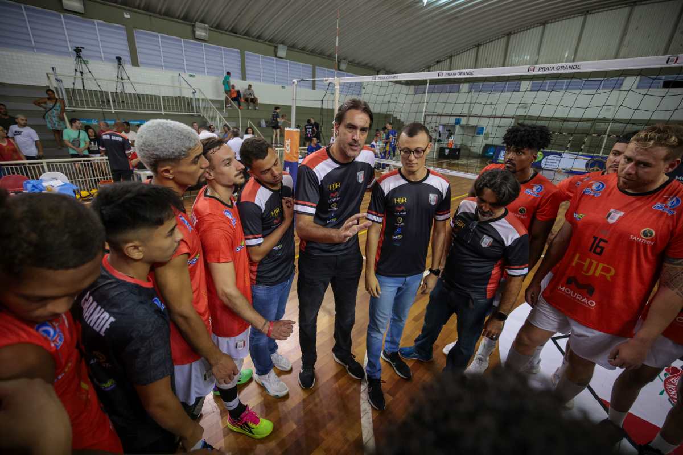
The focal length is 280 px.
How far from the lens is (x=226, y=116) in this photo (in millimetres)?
13359

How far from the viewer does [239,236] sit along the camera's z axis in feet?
5.67

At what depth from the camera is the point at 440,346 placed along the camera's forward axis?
2955 millimetres

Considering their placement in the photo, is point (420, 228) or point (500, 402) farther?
point (420, 228)

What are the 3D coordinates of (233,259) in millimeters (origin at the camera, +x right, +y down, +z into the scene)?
(-634, 189, 1668)

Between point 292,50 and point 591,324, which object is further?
point 292,50

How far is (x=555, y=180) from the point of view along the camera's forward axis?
36.7 feet

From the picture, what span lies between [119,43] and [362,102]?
45.0 feet

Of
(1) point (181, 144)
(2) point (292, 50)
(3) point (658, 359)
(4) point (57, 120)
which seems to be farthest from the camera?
(2) point (292, 50)

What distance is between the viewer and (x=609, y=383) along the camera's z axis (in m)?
2.56

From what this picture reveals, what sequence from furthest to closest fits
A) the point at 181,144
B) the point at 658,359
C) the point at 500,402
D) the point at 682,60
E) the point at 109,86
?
1. the point at 109,86
2. the point at 682,60
3. the point at 658,359
4. the point at 181,144
5. the point at 500,402

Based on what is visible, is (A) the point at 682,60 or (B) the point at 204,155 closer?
(B) the point at 204,155

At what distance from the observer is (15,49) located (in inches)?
354

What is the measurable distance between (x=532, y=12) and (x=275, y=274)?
64.4ft

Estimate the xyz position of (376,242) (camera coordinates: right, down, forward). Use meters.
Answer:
(0.26, 0.11, 2.10)

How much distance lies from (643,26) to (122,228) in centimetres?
2083

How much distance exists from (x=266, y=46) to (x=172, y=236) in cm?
1650

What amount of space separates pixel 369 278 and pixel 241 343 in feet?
3.23

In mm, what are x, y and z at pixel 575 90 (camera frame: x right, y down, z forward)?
(12119, -7130, 14727)

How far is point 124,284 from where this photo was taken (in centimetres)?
101

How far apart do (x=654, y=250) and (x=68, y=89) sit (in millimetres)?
14744

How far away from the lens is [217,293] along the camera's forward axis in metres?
1.59

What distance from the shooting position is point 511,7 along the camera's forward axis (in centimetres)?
1391
